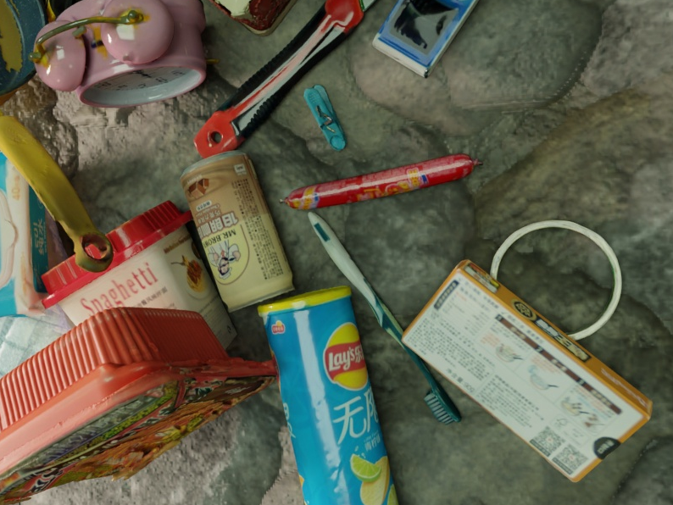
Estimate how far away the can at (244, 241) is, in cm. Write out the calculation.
Edge pixels: (210, 156), (263, 301)
Physical size ≈ 12.0 cm
Apparent size = √((263 - 210)² + (301 - 156)²) = 154 px
Focal length ≈ 780 px
Distance = focal length × physical size / apparent size = 780 × 12.0 / 154 = 60.8 cm
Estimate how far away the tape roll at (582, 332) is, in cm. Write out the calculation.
Edge pixels: (510, 234), (613, 313)
Physical size ≈ 9.1 cm
Apparent size = √((613 - 510)² + (313 - 234)²) = 130 px
Distance = focal length × physical size / apparent size = 780 × 9.1 / 130 = 54.6 cm
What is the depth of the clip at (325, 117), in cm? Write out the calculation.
Edge pixels: (311, 87), (342, 149)
Physical size ≈ 5.3 cm
Apparent size = √((342 - 311)² + (149 - 87)²) = 69 px
Distance = focal length × physical size / apparent size = 780 × 5.3 / 69 = 59.9 cm
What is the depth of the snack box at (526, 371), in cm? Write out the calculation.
Edge pixels: (433, 293), (618, 445)
Physical size ≈ 16.6 cm
Apparent size = √((618 - 433)² + (445 - 293)²) = 239 px
Distance = focal length × physical size / apparent size = 780 × 16.6 / 239 = 54.2 cm
